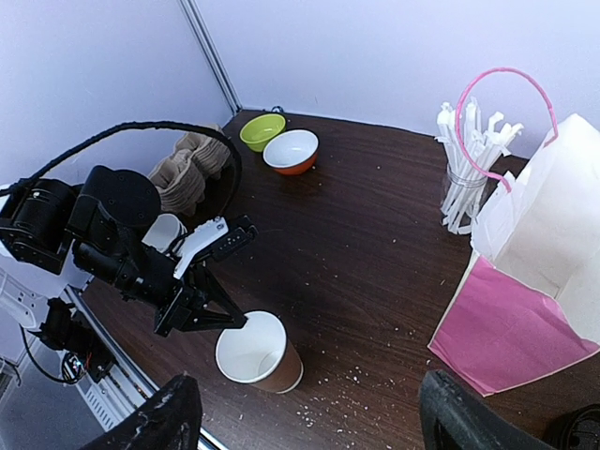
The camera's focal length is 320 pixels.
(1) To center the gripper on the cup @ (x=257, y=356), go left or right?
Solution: Going by the photo, left.
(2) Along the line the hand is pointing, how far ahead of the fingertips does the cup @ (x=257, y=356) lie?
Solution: About 19.6 centimetres along the axis.
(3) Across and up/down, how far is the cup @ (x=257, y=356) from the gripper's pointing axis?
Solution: Shift 5.7 centimetres left and 19.6 centimetres down.
